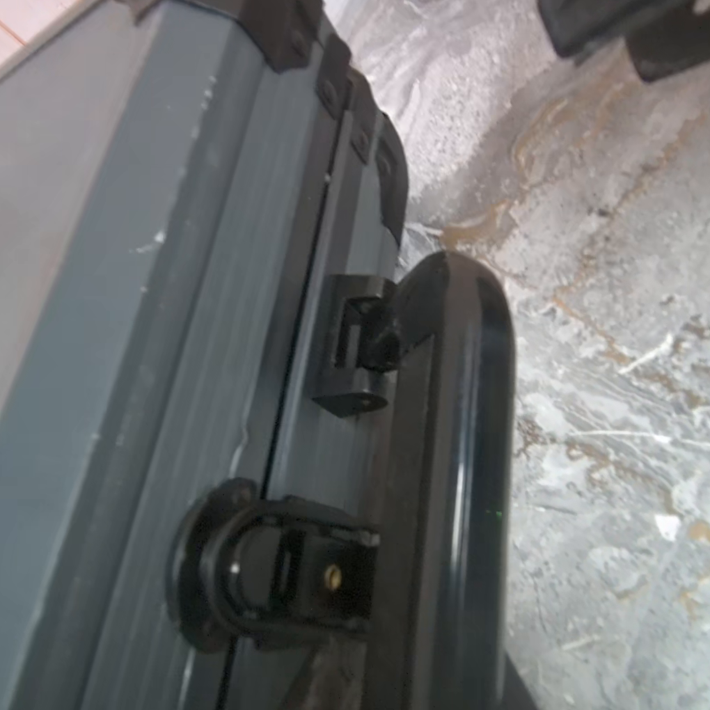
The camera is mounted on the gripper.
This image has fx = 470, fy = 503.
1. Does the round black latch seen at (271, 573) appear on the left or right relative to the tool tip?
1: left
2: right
1: left
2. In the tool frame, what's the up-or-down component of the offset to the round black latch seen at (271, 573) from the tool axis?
1.7 cm up
